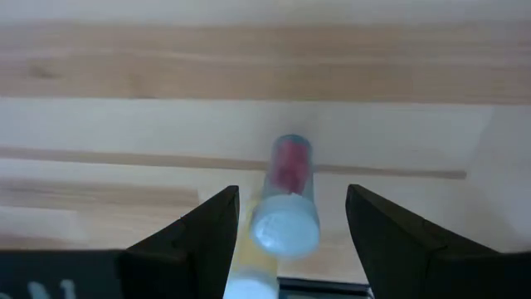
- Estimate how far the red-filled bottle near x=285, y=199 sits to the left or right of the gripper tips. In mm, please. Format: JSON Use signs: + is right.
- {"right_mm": -4}
